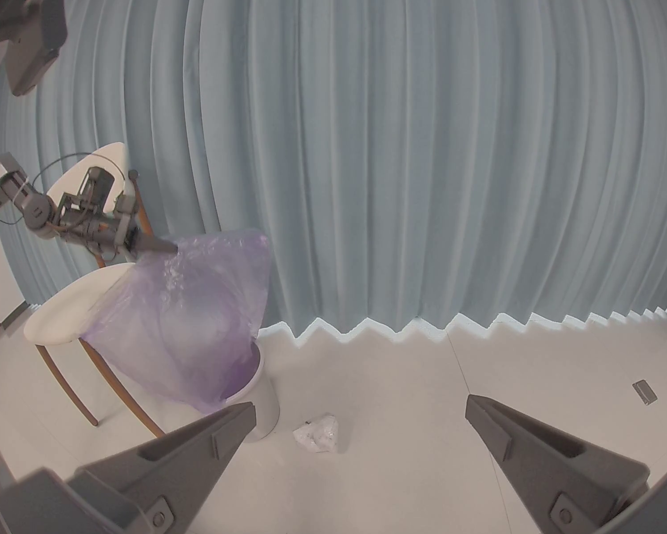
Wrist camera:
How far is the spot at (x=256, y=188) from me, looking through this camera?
730 mm
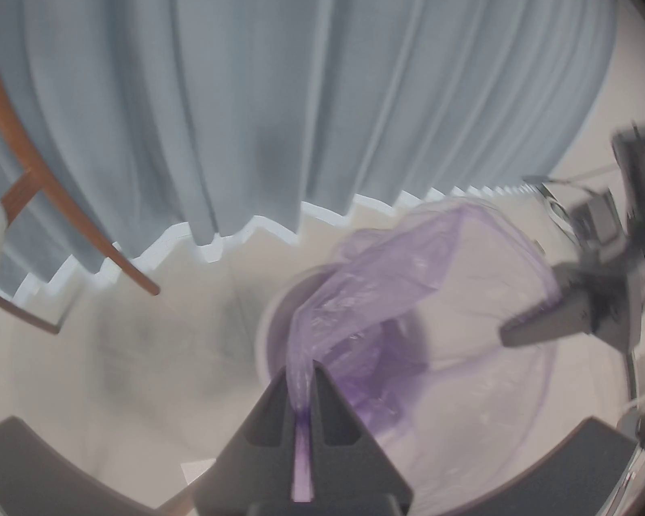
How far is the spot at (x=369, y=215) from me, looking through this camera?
713 mm
